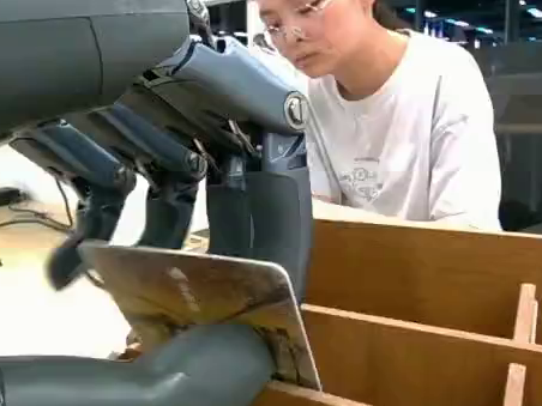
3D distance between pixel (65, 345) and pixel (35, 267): 227 mm
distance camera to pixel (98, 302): 454 mm
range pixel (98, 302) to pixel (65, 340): 80 mm
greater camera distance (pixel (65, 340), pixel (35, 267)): Pixel (35, 267)
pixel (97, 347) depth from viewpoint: 366 mm
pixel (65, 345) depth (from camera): 369 mm
